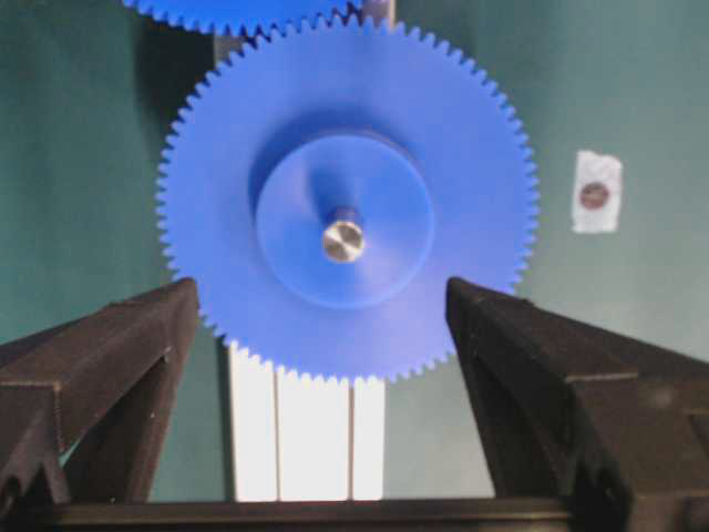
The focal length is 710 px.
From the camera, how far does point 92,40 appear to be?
0.265m

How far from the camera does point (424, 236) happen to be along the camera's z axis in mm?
222

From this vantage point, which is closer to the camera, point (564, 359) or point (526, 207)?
point (564, 359)

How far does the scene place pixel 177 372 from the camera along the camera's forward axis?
152 mm

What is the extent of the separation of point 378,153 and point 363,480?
0.164 meters

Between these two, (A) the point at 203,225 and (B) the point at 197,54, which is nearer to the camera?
(A) the point at 203,225

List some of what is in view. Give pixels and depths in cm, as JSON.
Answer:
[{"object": "silvery shaft", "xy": [345, 239], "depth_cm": 20.3}, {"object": "small gear", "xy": [349, 212], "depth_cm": 21.3}]

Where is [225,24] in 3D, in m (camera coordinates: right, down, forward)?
(-0.036, -0.074, 0.221)

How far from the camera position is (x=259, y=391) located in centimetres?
30.1

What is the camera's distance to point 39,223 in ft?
0.946

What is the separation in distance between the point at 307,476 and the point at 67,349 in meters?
0.218

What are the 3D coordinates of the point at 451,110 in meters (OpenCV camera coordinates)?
(0.034, -0.046, 0.216)

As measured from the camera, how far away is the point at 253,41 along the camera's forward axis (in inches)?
9.75

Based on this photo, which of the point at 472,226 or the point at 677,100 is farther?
the point at 677,100

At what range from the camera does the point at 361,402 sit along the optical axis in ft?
0.982

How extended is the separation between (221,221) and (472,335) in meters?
0.115

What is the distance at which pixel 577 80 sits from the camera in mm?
265

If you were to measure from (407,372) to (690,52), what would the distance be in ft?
0.522
